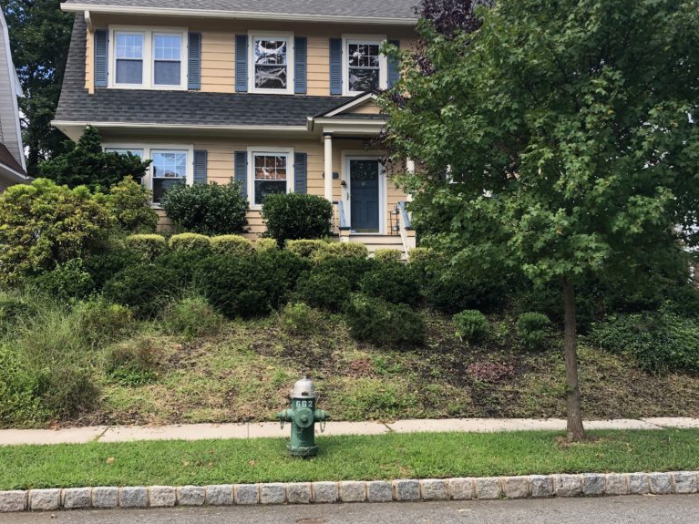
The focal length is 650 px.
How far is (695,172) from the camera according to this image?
6.18m

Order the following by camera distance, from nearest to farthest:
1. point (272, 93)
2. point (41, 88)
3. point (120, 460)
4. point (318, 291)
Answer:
point (120, 460) → point (318, 291) → point (272, 93) → point (41, 88)

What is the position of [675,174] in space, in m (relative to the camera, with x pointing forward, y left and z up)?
(6.16, -3.11, 0.83)

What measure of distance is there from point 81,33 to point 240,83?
18.0ft

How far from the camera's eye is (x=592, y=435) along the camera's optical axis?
23.9ft

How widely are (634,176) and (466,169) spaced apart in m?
1.76

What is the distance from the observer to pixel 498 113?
22.2 ft

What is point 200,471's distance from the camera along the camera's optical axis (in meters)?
5.88

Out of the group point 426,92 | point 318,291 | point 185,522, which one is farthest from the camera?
point 318,291

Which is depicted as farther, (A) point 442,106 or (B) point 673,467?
(A) point 442,106

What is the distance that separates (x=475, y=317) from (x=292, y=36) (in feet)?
36.7

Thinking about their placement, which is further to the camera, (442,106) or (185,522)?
(442,106)

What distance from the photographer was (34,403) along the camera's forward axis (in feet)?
25.5

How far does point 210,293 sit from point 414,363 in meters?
3.61

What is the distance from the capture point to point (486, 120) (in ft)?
22.2

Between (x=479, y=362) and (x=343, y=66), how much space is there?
11.3 meters

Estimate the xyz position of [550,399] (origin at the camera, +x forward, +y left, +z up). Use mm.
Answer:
(8779, -2716, -1853)

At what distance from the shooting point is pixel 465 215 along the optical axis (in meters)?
6.76

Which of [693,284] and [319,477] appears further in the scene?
[693,284]

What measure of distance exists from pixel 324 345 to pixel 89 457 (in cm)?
444

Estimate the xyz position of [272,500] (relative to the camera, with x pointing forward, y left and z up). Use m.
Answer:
(5.61, 0.66, -2.03)

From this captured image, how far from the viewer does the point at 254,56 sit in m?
18.2

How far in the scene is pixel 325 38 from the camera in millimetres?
18299
